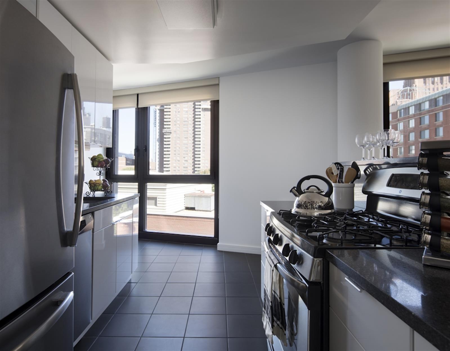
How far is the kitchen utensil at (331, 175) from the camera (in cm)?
182.1
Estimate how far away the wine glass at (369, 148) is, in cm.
191.4
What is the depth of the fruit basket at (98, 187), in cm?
245.3
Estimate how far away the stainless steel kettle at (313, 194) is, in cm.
135.2
